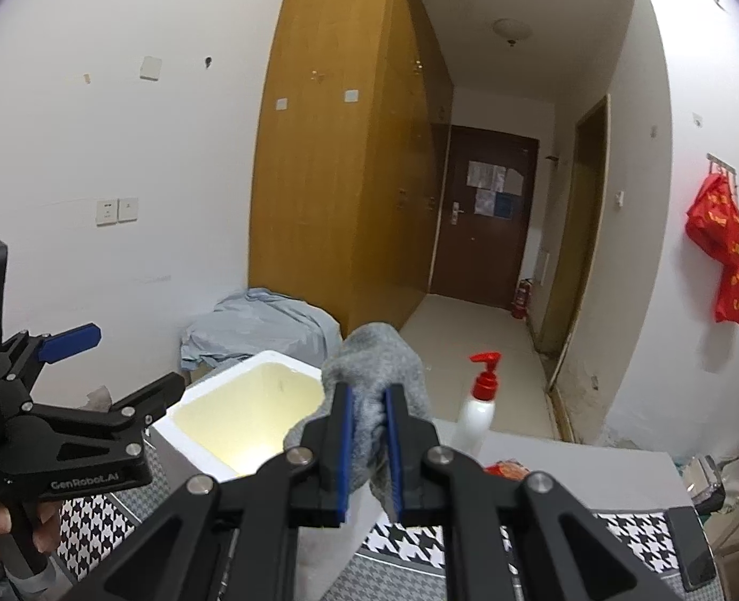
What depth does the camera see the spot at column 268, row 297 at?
In camera coordinates, the spot at column 268, row 297 has a depth of 157.7 centimeters.
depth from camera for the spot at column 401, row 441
The z-distance from the camera to the spot at column 401, row 441 is 8.6 centimeters.
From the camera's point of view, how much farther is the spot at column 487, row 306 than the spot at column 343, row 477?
The depth offset of the spot at column 487, row 306 relative to the spot at column 343, row 477 is 368.0 centimeters.
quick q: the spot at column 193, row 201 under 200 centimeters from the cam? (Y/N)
Y
